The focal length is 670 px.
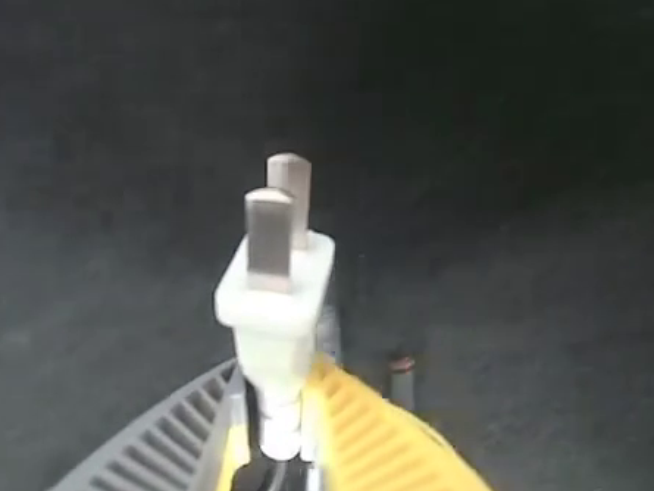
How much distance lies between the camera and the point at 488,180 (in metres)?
0.135

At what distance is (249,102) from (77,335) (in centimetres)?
6.6

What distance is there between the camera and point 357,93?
5.06 inches

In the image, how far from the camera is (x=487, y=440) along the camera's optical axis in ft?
0.522

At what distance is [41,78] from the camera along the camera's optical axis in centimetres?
12.7

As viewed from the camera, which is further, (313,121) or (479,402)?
(479,402)

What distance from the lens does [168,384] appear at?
152mm

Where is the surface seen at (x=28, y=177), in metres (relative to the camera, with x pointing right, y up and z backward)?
(-0.060, 0.014, -0.134)

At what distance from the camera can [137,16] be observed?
12.3 centimetres

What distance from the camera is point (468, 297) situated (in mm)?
145

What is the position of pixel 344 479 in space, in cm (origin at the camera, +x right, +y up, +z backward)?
(0.3, -3.4, -9.7)

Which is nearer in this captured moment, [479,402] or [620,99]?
[620,99]

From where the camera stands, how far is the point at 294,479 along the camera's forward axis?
160mm

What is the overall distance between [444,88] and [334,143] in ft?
0.075

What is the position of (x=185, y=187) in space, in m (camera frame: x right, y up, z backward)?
(-0.029, 0.012, -0.135)

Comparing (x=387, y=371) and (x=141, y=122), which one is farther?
(x=387, y=371)

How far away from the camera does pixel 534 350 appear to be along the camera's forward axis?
150mm

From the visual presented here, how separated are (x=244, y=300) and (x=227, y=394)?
0.80 inches

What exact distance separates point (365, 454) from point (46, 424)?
9.2 cm

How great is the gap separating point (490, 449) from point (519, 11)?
9.8 centimetres

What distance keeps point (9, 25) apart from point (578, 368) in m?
0.137
